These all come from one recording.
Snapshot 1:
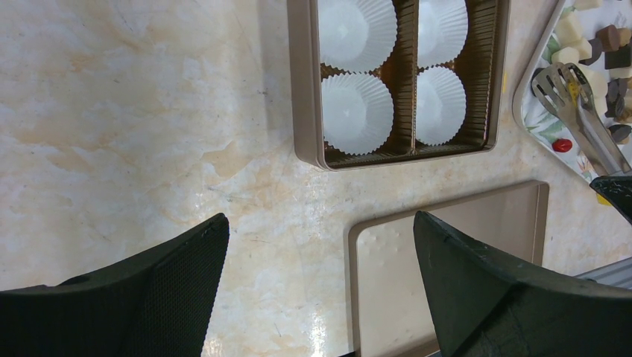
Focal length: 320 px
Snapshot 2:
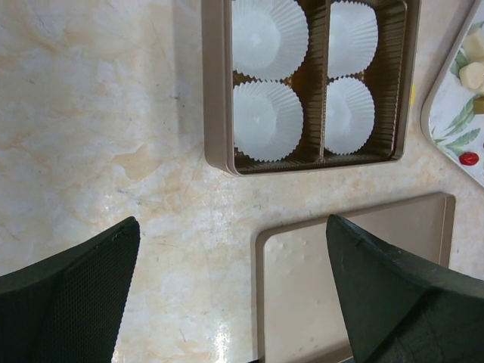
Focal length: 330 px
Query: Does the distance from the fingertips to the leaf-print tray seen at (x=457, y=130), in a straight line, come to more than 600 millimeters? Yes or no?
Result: no
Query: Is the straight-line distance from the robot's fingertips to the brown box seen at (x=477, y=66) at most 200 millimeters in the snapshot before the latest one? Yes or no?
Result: no
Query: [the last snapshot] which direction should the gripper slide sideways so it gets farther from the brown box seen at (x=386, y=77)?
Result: left
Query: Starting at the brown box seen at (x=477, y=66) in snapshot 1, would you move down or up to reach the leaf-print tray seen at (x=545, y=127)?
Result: down
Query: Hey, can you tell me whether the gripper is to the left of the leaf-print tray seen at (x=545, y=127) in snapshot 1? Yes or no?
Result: yes
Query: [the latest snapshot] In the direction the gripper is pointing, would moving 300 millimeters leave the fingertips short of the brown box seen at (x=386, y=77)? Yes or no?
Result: no
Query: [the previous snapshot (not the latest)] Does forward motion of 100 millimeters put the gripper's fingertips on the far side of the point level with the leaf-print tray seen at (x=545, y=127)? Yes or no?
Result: no
